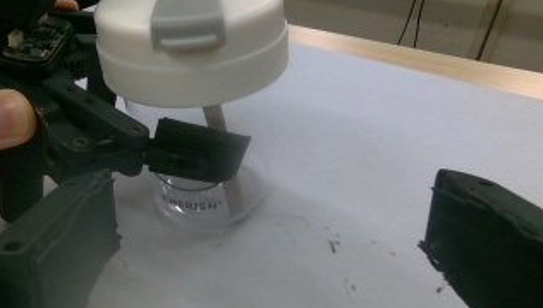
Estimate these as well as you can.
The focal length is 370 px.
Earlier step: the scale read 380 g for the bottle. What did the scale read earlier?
The scale read 380 g.
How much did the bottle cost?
Can't tell from the photo.
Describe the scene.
A clear bottle with a white lid and a grey tab stands on a pale table, with a straw-like tube inside it. Black gripper jaws show at the lower left and right, and another black mechanical part reaches in front of the bottle from the left, where a fingertip is also visible. A few dark specks are scattered on the table.
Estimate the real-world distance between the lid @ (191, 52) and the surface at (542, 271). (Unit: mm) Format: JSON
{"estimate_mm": 111}
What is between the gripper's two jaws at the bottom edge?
Nothing but the table surface.
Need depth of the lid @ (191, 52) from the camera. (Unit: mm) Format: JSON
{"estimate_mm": 129}
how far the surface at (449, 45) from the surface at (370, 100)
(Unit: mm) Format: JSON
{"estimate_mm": 1238}
